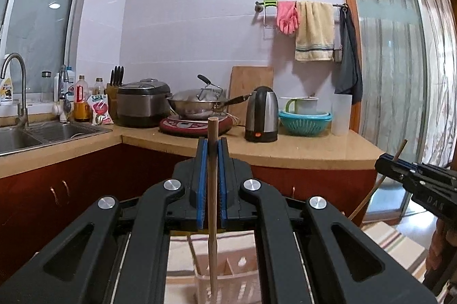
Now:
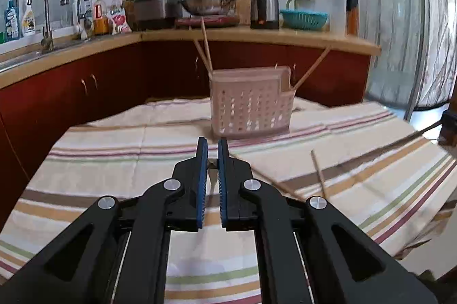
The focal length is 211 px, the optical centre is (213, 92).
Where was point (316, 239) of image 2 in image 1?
on the gripper
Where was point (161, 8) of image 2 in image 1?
[146, 104]
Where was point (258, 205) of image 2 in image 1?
on the gripper
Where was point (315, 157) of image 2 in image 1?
out of view
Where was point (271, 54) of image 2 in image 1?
[267, 177]
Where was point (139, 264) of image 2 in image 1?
on the gripper
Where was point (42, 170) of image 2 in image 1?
out of view
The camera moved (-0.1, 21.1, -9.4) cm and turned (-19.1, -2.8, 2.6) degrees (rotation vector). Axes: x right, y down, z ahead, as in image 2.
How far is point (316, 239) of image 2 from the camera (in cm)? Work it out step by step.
In image 1: it moves with the camera, so can't triangulate
Depth by eye ≈ 4.6 cm
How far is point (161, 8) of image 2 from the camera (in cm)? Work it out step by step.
In image 1: (146, 104)
Lens distortion: too large to triangulate
Depth by eye ≈ 111.6 cm
